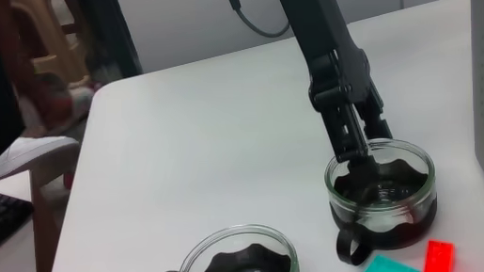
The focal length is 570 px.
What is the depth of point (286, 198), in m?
0.461
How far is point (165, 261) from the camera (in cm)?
43.2
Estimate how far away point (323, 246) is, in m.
0.410
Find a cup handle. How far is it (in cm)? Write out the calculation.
Pixel: (350, 234)
Opposite edges: (338, 256), (361, 238)
Size in the image = sqrt((361 - 338)**2 + (256 - 238)**2) = 29 px
Physical size ~ 2.0 cm
Depth = focal length * physical size / size in the image = 570 * 2.0 / 29 = 39.3 cm
